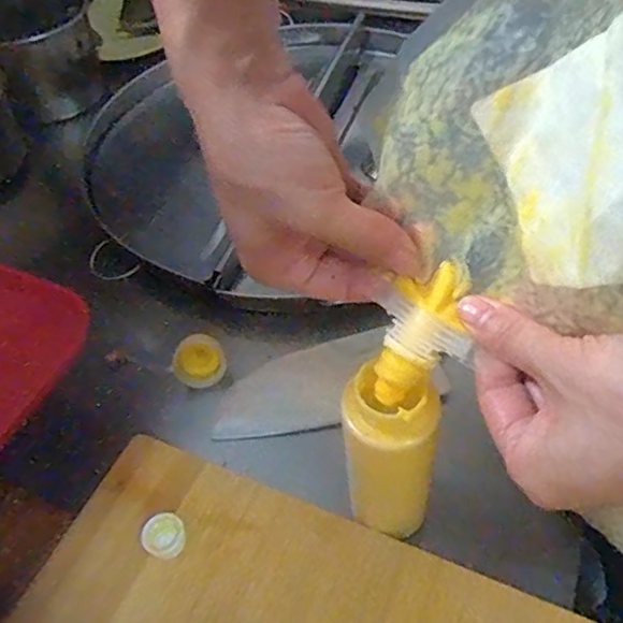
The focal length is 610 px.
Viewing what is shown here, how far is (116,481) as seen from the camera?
1.344 ft

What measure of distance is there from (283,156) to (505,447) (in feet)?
0.470

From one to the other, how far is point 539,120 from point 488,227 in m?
0.052

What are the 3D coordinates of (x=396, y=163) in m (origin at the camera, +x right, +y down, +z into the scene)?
(0.036, -0.062, 0.258)

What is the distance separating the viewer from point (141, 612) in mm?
357

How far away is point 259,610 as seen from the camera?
0.354 m

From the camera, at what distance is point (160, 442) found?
0.428 metres

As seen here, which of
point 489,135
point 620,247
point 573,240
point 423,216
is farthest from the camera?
point 423,216

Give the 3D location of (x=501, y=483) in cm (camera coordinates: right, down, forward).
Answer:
(12.0, 10.9, 39.0)

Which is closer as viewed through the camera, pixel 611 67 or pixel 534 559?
pixel 611 67

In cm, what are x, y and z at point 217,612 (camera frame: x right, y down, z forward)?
(-5.4, 17.4, 35.5)

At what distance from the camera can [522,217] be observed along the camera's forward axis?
238mm

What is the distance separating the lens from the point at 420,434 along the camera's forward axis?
0.281m

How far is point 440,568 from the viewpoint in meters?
0.357

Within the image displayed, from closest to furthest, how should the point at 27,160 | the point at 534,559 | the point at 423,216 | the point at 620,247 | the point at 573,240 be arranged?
the point at 620,247
the point at 573,240
the point at 423,216
the point at 534,559
the point at 27,160

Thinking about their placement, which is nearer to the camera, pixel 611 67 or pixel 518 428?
pixel 611 67

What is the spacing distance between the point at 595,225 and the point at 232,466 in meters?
0.309

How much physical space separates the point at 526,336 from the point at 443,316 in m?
0.039

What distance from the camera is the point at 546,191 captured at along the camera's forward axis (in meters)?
0.219

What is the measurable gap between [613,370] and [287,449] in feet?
0.879

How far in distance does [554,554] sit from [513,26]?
29.5 cm

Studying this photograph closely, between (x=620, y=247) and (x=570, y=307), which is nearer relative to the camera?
(x=620, y=247)

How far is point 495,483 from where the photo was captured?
0.389m
